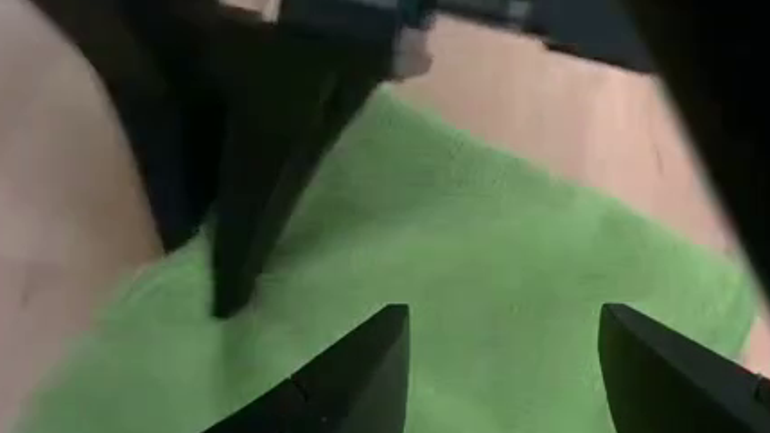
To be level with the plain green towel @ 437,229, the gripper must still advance 7 centimeters.
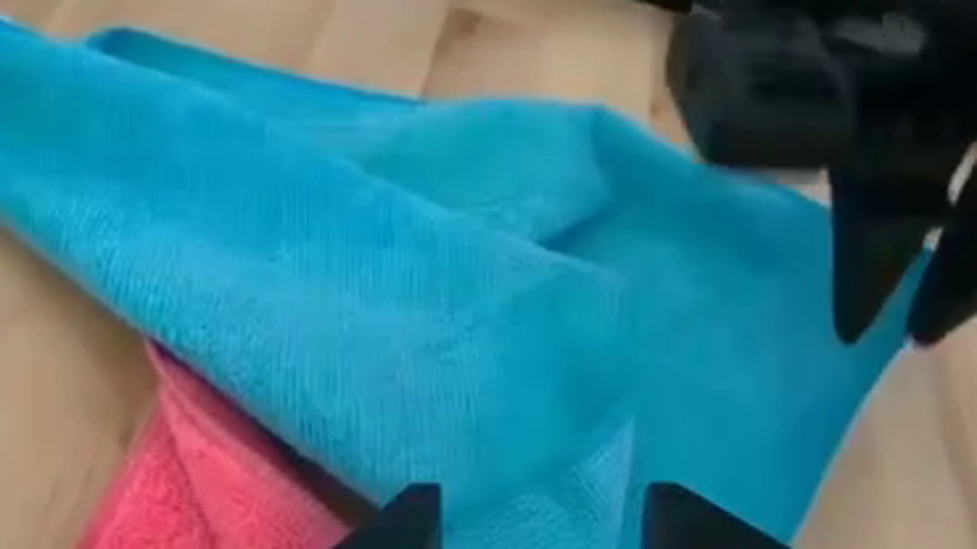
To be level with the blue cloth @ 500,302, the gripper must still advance 14 centimeters.
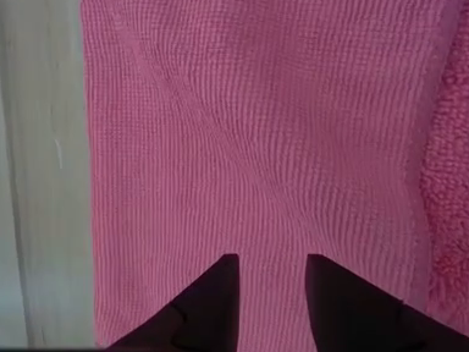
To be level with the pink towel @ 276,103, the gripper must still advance 5 centimeters.
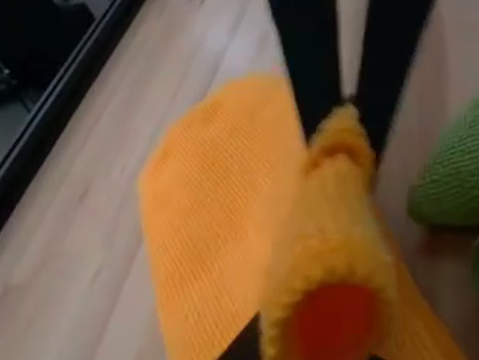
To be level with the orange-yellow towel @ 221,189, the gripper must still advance 12 centimeters.
